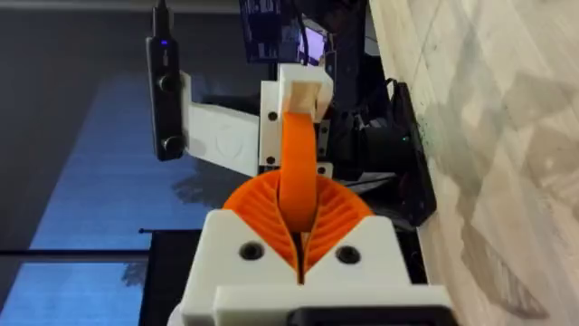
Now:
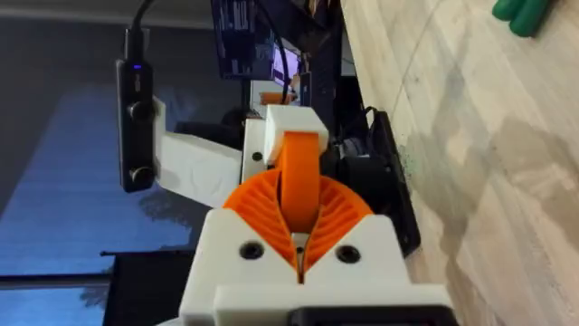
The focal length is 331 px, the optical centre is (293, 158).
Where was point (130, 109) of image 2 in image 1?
[160, 82]
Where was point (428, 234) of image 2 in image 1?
[444, 199]
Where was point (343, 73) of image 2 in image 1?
[366, 51]
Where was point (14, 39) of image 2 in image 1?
[56, 31]
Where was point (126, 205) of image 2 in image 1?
[160, 186]
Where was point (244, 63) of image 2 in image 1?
[271, 46]
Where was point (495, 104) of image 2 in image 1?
[507, 63]
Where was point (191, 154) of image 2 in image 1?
[215, 120]
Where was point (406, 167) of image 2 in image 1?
[424, 135]
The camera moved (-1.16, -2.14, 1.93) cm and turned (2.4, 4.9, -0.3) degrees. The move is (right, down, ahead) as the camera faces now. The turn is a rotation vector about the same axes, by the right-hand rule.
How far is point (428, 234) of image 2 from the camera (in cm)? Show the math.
Match in image 1: (444, 199)
Lens distortion: small
Corrected for the turn = (444, 199) rotated by (-2.4, -4.9, 0.3) degrees = (412, 212)
Disparity in y = 212 - 234 = -22 px
Pixels from centre = 212 - 158 = 54 px
Depth = (focal length · move down - pixels from centre · move ahead) / disparity = (331 · (-2.14) - 54 · 1.93) / (-22) = (-708.34 - 104.22) / (-22) = -812.56 / (-22) = 36.9 cm
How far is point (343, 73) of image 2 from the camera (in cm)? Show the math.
Match in image 1: (366, 51)
Lens distortion: small
Corrected for the turn = (366, 51) rotated by (-2.4, -4.9, 0.3) degrees = (337, 68)
Disparity in x = 337 - 343 = -6 px, too small to triangulate
Depth ≈ 77.7 cm
